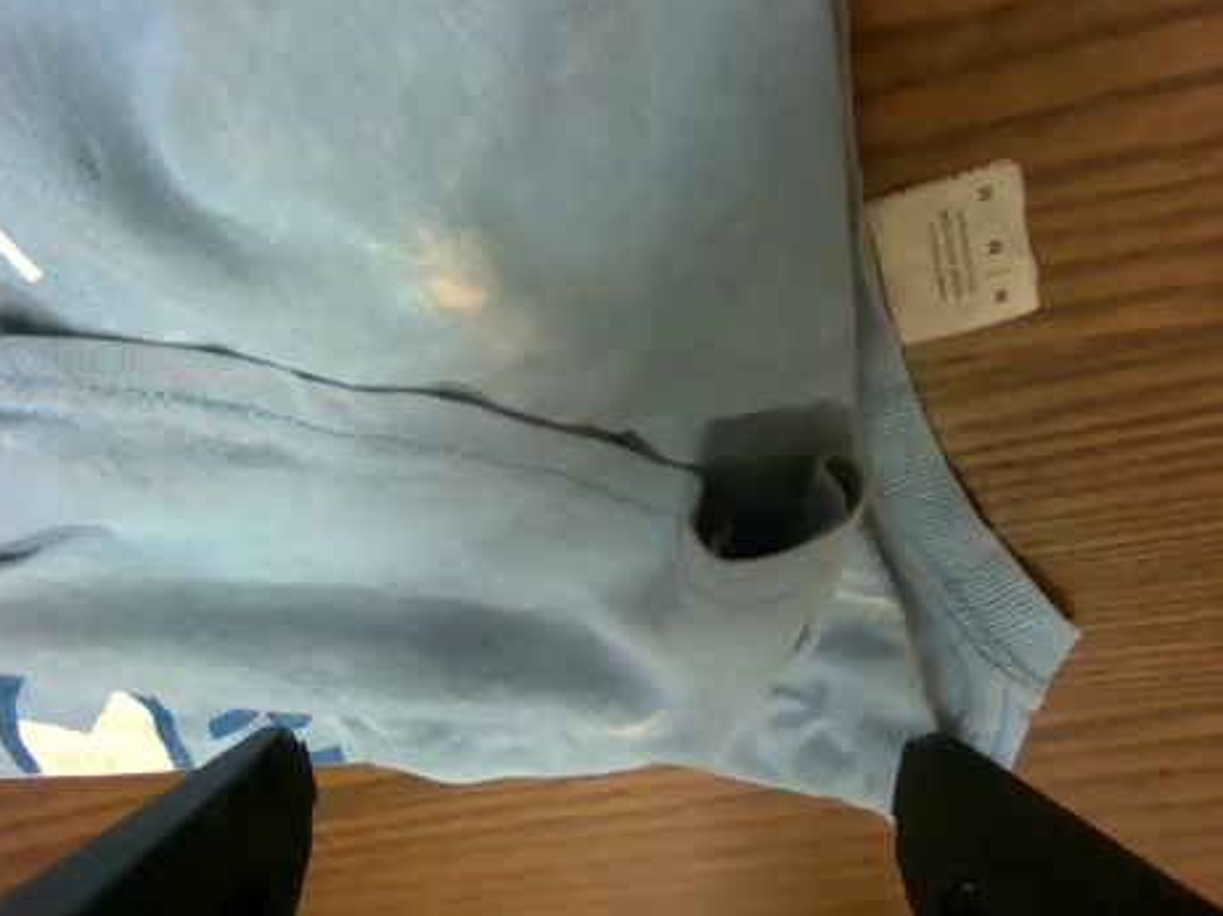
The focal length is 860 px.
Q: Locate the small white label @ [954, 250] in 3D relative to the camera. Output x, y, z in centimeters, where the axes are x right, y down, z forward.
A: (5.7, -3.4, 13.8)
